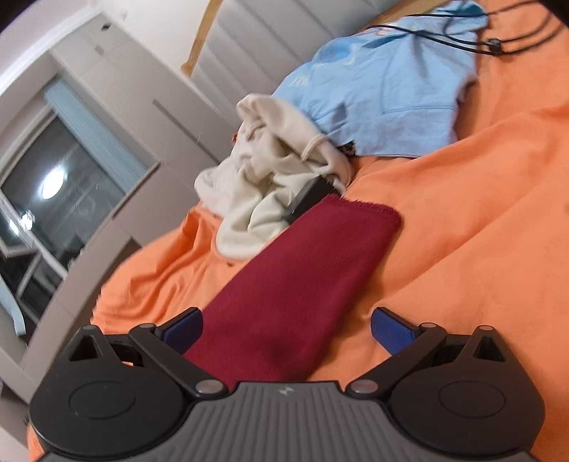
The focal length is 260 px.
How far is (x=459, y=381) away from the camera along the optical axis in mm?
50

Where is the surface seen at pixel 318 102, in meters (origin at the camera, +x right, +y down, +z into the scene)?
(0.037, -0.176, 0.283)

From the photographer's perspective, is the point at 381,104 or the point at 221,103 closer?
the point at 381,104

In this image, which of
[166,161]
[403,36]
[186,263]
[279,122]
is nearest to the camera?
[403,36]

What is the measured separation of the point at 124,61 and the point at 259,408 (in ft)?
7.277

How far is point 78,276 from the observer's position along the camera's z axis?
124.1cm

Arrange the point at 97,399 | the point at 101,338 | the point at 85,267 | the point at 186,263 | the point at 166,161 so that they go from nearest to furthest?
the point at 97,399, the point at 101,338, the point at 186,263, the point at 85,267, the point at 166,161

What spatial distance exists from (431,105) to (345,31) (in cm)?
57.5

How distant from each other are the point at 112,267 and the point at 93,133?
1211 mm

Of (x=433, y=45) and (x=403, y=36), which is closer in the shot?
(x=433, y=45)

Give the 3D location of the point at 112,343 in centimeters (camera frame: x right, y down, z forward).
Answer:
(-6.3, 3.5, 7.5)

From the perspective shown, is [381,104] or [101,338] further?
[381,104]

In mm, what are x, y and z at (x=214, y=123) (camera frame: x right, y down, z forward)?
(-508, -865, 1630)

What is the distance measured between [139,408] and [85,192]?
2.732 m

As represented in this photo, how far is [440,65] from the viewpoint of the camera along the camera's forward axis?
0.527 feet

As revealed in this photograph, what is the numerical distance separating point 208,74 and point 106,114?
1.095 metres

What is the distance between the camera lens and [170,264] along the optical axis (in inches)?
22.32

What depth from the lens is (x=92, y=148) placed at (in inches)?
63.23

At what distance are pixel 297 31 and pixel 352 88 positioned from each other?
59.9 cm

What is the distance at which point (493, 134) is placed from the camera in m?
0.119

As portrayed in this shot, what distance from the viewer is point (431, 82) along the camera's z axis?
0.168 m

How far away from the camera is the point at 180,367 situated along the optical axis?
0.210 ft

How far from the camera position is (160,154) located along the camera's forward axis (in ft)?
4.866
